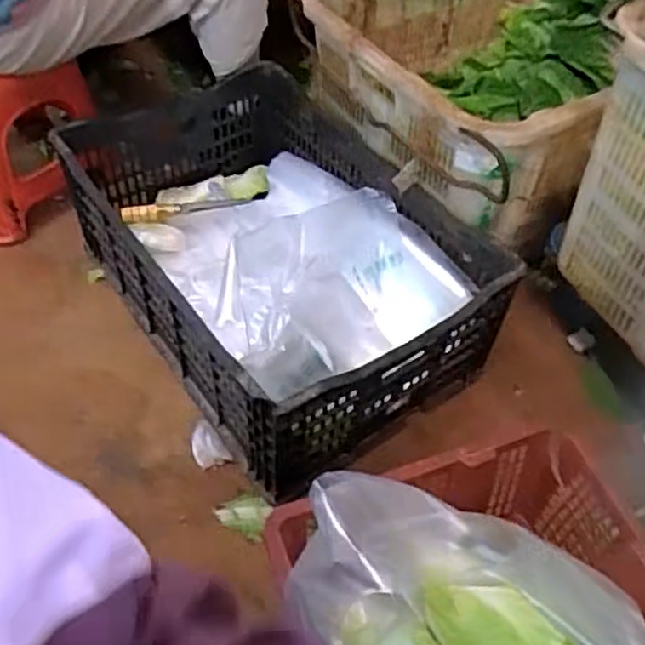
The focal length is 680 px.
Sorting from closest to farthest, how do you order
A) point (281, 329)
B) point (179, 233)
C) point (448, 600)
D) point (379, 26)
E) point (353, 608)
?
point (353, 608) < point (448, 600) < point (281, 329) < point (179, 233) < point (379, 26)

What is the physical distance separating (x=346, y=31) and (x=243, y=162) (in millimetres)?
325

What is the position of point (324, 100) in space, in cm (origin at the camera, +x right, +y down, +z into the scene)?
(0.3, -35.2, 108.0)

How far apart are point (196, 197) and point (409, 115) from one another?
38.8cm

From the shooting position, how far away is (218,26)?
1.117 metres

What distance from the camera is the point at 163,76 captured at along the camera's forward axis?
153.0cm

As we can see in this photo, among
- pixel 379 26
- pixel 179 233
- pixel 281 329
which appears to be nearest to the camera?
pixel 281 329

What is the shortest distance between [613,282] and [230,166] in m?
0.691

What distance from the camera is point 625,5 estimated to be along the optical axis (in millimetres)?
736

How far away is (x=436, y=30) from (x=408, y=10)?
8.7 centimetres

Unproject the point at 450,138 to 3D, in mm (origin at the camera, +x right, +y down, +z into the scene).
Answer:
(163, -234, 863)

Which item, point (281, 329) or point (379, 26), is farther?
point (379, 26)

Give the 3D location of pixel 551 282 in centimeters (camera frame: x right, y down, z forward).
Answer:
(38.7, -6.7, 114.7)

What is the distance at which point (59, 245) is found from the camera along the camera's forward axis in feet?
3.701

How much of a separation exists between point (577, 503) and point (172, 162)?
0.857 m

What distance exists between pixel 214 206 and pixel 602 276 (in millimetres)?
593

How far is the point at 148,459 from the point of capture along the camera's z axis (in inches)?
36.77

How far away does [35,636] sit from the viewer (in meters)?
0.244

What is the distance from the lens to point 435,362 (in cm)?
89.9

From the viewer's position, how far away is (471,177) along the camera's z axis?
2.945 feet

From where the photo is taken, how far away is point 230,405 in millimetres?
866

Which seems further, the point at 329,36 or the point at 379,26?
the point at 379,26
